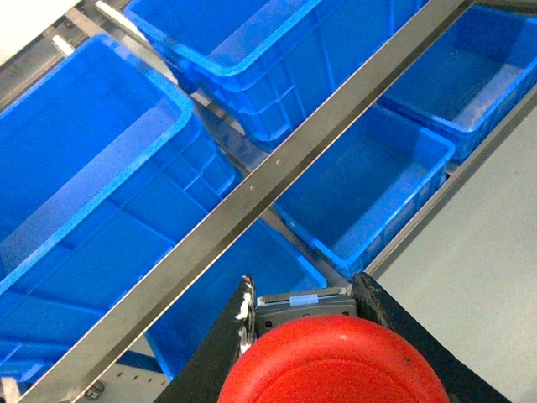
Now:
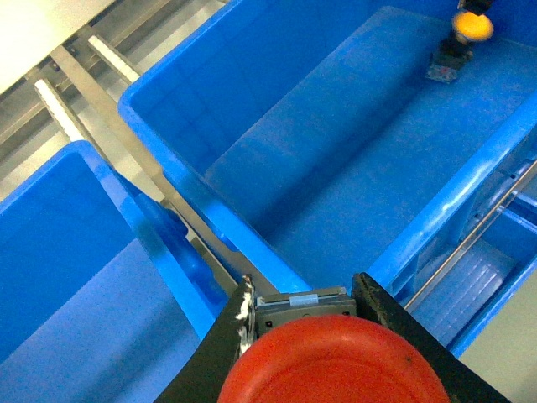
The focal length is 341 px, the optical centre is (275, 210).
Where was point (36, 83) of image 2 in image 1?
[53, 38]
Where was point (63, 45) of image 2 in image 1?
[75, 7]
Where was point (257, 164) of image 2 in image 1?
hidden
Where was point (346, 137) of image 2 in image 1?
hidden
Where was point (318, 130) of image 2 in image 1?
hidden
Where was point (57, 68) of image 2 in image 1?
[70, 26]
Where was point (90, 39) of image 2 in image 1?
[96, 3]
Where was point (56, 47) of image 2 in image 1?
[69, 9]
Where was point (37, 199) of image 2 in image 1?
[71, 72]
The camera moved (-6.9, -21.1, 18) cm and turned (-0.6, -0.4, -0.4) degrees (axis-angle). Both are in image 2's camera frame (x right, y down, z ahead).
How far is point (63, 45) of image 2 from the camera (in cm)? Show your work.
In image 1: (75, 7)
Lens distortion: small
Without the rotation = (75, 7) rotated by (0.6, 0.4, 0.4) degrees = (78, 2)
Disparity in y = 2 - 45 = -43 px
Pixels from centre = 2 - 210 = -208 px
Depth = (focal length × move down - pixels from centre × move ahead) / disparity = (341 × (-21.1) - (-208) × 18) / (-43) = (-7195.1 - (-3744)) / (-43) = -3451.1 / (-43) = 80.3 cm
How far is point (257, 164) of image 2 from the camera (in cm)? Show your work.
In image 1: hidden, so can't triangulate
Estimated depth ≈ 46.1 cm
